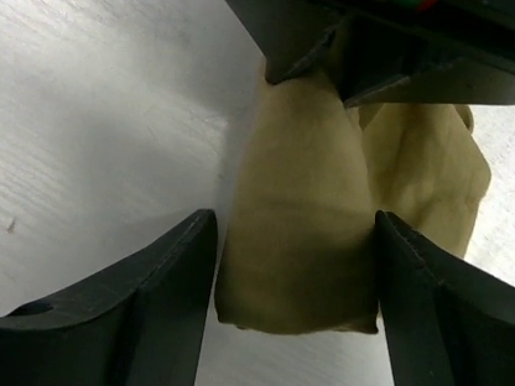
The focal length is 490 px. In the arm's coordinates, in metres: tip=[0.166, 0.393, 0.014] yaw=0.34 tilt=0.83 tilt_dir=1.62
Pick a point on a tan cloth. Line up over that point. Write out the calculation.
Tan cloth: at (324, 166)
Spot straight below the gripper: (283, 208)
Offset right in the image ≈ 0.004 m
Offset up in the image ≈ 0.015 m
Image right, in the arm's axes = (cos(yaw), sin(yaw)) = (cos(0.34), sin(0.34)) = (0.943, 0.333)
Image up, in the arm's axes = (-sin(yaw), cos(yaw)) = (-0.333, 0.943)
Move = offset right * image right + offset up * image up = 0.004 * (0.943, 0.333) + 0.015 * (-0.333, 0.943) = (-0.001, 0.015) m
New position = tip + move = (0.166, 0.393) + (-0.001, 0.015) = (0.165, 0.408) m
Distance to move = sqrt((-0.001)^2 + 0.015^2) = 0.015 m
Already lined up (within 0.02 m)? 0.015 < 0.02, so yes
